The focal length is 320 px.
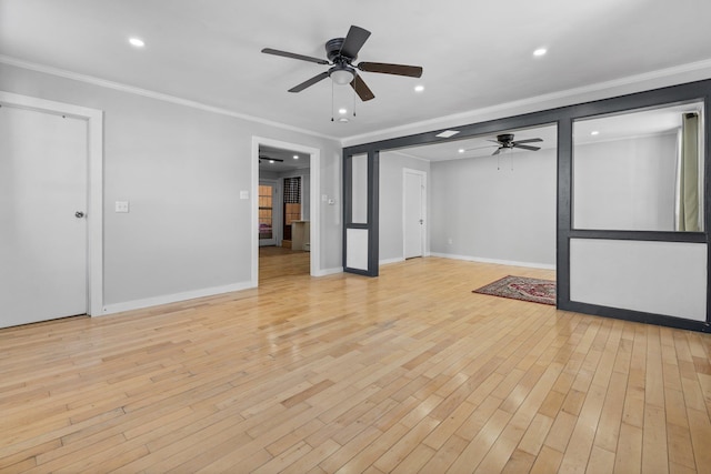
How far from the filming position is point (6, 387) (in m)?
2.00

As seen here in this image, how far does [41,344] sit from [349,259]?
4.31m

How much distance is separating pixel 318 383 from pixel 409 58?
9.27 feet

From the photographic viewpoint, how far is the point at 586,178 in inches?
246

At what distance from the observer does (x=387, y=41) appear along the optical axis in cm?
264

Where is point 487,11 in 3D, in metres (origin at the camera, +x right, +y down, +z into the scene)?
(0.93, -1.60, 2.26)

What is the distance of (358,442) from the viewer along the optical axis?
1.52 m

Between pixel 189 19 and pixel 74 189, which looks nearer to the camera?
pixel 189 19

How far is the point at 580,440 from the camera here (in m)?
1.54

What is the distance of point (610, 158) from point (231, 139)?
6697mm

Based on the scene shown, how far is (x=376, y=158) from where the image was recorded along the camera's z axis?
572cm

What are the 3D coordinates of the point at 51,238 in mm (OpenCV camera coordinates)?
(-3121, 11, 3275)

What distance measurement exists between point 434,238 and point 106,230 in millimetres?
7035

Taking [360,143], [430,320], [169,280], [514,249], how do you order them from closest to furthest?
1. [430,320]
2. [169,280]
3. [360,143]
4. [514,249]

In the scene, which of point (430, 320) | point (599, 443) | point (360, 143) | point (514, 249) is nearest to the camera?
point (599, 443)

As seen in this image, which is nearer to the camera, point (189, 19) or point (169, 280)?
point (189, 19)

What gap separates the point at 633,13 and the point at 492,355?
2.69 m

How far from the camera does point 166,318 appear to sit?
11.1 feet

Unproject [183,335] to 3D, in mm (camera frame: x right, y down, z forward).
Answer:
(-1559, 898, 2896)

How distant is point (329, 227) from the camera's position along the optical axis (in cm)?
596

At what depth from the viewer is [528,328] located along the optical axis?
312 centimetres

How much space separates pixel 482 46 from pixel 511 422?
2821 mm

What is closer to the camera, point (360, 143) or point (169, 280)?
point (169, 280)
